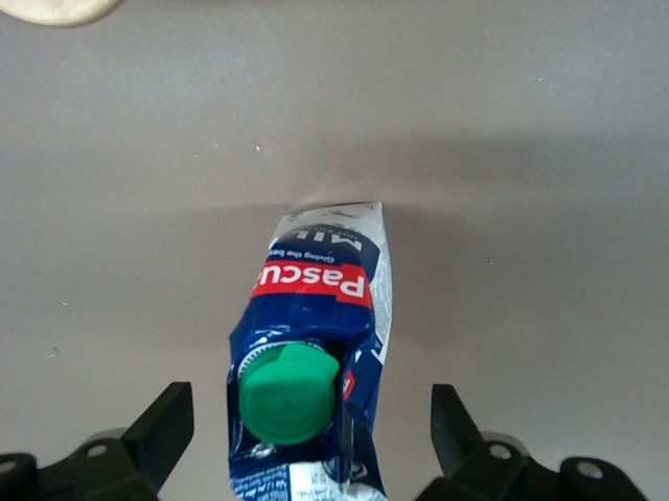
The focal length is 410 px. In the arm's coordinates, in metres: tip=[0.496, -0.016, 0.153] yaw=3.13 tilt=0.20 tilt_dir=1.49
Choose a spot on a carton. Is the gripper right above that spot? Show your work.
Carton: at (319, 293)
Spot straight below the gripper: (312, 407)
Offset right in the image ≈ 0.005 m
Offset up in the image ≈ 0.054 m
Image right, in the arm's axes = (cos(yaw), sin(yaw)) = (cos(3.13), sin(3.13)) = (-1.000, 0.012)
Image up, in the arm's axes = (-sin(yaw), cos(yaw)) = (-0.012, -1.000)
Move = offset right · image right + offset up · image up = 0.005 · (-1.000, 0.012) + 0.054 · (-0.012, -1.000) = (-0.006, -0.054) m
Target = tip + move = (0.496, -0.016) + (-0.006, -0.054) = (0.490, -0.070) m
Length of the move = √((-0.006)² + (-0.054)²) = 0.054 m
Lined up (within 0.02 m)? 0.054 ≥ 0.02, so no
